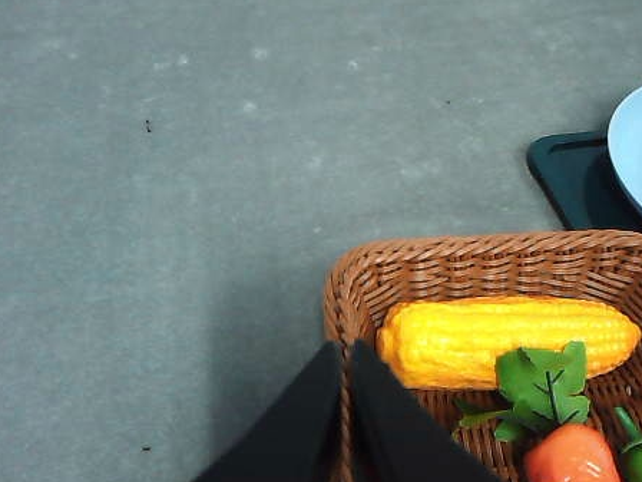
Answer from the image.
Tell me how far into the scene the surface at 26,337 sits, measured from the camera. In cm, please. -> Roughly 39.0cm from the viewpoint.
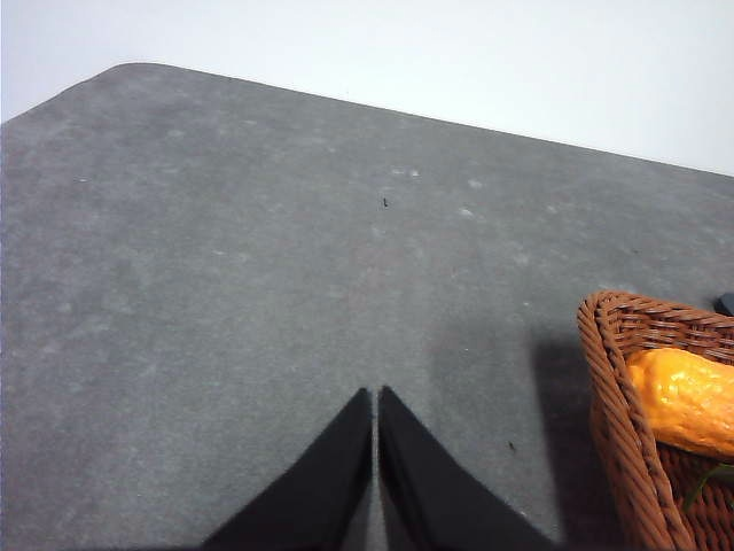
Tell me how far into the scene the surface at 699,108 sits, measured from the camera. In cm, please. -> Roughly 72.4cm from the viewpoint.
